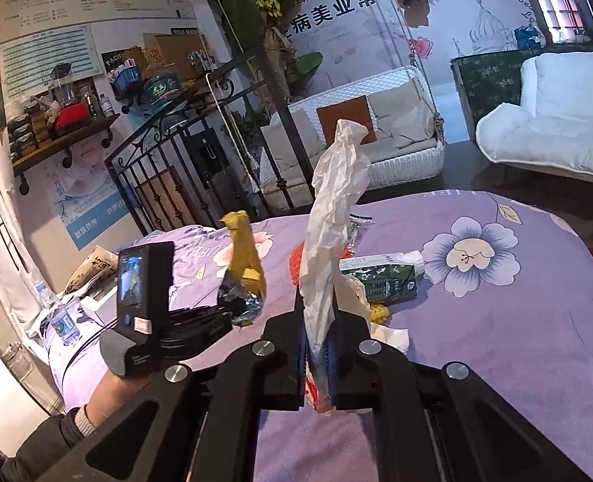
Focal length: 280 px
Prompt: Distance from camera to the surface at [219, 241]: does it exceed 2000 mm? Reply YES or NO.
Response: NO

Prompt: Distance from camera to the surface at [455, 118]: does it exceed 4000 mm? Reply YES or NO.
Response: NO

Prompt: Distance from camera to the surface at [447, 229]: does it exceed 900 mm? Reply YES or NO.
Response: NO

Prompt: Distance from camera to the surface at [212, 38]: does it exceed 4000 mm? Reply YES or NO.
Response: NO

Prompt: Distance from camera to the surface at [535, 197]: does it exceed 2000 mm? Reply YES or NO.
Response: NO

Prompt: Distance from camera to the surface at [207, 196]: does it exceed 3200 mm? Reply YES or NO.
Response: NO

